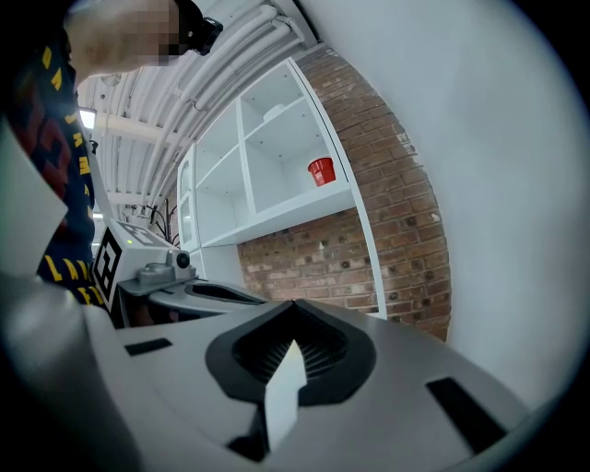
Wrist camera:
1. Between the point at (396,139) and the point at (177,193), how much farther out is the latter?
31.7 centimeters
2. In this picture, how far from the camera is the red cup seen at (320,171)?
33.5 centimeters
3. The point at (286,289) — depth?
75.2 centimeters
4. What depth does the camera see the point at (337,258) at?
61.3 centimeters
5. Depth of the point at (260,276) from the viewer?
84.1 centimeters
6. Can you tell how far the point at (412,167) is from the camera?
44.1 centimeters
